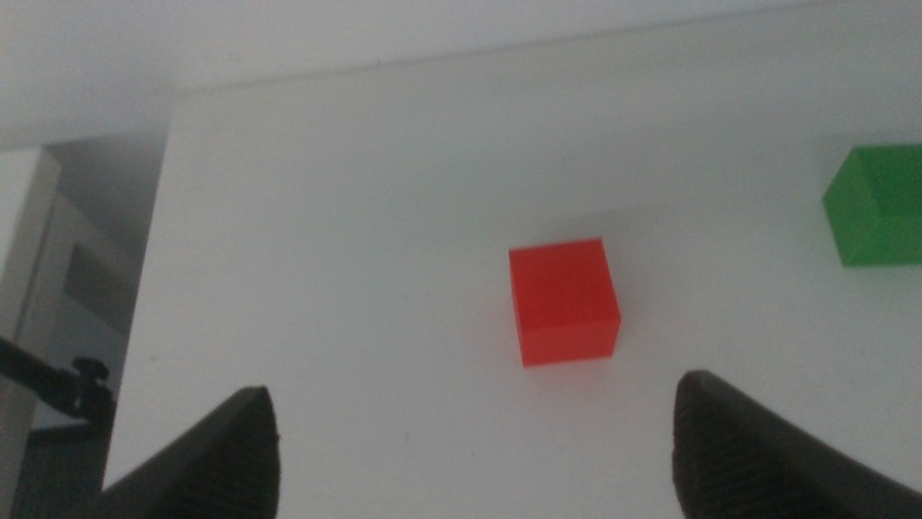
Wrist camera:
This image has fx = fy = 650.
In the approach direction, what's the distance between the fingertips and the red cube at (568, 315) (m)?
0.200 metres
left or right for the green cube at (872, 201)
Right
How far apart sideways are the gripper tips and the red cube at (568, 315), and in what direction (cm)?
5.1 centimetres to the right
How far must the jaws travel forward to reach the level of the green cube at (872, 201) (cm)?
24.2 centimetres
